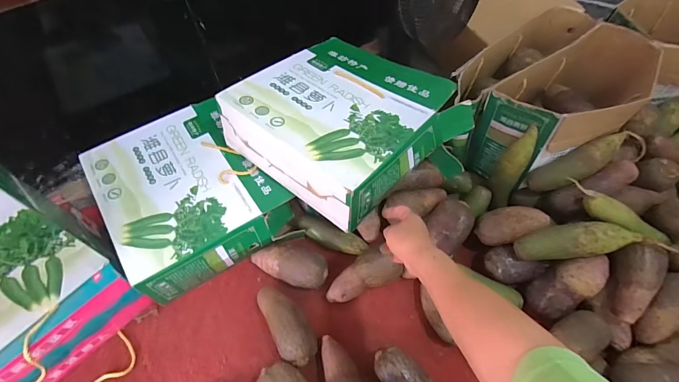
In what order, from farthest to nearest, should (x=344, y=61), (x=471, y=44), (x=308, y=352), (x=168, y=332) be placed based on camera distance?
(x=471, y=44) → (x=344, y=61) → (x=168, y=332) → (x=308, y=352)

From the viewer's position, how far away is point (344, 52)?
2.729 feet

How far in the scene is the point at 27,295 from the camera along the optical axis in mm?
562

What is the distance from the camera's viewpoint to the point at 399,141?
638 mm

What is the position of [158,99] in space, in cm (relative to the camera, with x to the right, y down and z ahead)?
(-46.8, -23.5, 90.9)

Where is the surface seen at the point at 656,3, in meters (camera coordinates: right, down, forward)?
(0.817, -0.482, 0.908)

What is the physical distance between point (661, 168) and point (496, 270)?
0.408 m

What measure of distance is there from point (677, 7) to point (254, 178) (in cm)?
112.3

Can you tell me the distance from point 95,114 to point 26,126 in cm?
13.3

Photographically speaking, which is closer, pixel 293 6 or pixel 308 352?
pixel 308 352

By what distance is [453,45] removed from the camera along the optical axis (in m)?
0.918

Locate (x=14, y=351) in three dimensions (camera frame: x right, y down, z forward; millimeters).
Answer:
(-545, 269, 590)

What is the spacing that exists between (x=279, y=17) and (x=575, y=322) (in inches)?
42.86

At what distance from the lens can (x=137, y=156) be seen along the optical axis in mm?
778

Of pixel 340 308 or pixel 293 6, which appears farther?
pixel 293 6

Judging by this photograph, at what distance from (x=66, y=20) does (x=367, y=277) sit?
1436 millimetres

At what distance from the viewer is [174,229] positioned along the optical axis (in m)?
0.689

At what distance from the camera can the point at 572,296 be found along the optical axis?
653 mm

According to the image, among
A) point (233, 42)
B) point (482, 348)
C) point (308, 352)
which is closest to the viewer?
point (482, 348)

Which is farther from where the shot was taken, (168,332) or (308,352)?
(168,332)

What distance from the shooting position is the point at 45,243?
543mm

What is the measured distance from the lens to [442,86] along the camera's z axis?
0.725 metres

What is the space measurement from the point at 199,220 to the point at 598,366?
773 millimetres
